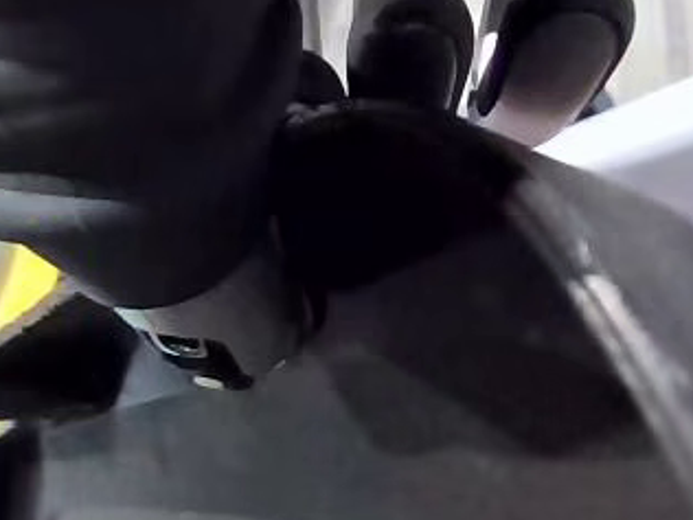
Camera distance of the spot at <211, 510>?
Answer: 15.0 cm
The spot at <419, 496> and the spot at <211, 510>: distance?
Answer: 5.8 cm
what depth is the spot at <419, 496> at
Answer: 11.5 cm
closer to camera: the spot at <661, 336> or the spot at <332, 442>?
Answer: the spot at <661, 336>
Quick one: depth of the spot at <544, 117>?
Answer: 12.9 cm
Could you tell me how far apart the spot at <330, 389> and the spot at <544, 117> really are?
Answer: 6.5 cm
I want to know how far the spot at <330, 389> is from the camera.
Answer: 12.4 cm
